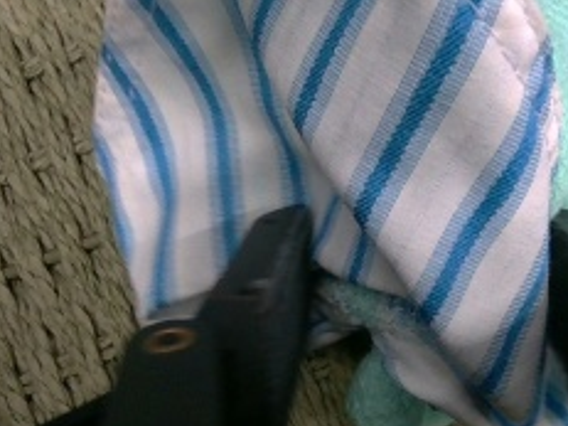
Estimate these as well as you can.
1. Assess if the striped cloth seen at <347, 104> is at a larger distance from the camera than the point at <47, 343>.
No
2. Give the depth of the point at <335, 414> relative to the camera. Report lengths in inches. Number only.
5.2
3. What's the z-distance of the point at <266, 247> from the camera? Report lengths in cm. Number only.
8.7
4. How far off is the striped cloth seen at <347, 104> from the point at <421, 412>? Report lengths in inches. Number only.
2.8
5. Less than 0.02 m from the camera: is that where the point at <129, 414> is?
No
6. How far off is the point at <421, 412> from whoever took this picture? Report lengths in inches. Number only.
4.5
